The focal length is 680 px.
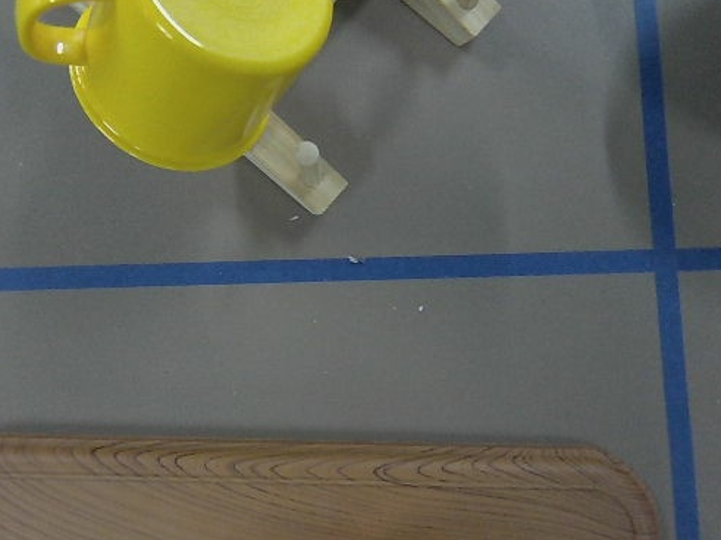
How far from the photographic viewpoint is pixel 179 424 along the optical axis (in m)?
0.29

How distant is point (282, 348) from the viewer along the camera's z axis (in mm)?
293

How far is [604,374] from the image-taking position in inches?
11.79

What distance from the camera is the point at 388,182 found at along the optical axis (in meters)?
0.30

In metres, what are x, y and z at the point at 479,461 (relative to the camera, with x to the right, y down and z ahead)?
(0.048, 0.078, 0.282)

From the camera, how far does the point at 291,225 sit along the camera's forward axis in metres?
0.30

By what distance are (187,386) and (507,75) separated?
196 millimetres

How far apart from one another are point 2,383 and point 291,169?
0.15m

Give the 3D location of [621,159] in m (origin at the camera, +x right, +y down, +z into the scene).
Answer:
(0.116, -0.049, 0.307)

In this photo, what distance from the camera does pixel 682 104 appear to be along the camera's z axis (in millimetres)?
310

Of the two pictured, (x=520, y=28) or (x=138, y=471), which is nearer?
(x=138, y=471)

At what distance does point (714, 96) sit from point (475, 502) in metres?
0.21

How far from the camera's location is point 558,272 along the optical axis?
302 mm

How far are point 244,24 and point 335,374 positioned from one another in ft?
0.51

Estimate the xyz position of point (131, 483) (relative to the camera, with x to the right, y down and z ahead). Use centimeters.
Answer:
(-9.2, 8.6, 27.1)

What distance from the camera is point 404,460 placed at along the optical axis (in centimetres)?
28.1

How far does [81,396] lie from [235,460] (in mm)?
73

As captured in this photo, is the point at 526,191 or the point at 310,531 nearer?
the point at 310,531

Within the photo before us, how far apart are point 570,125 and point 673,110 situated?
4.7 centimetres

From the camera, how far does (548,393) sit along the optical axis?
29.8 centimetres

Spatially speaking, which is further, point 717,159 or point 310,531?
point 717,159
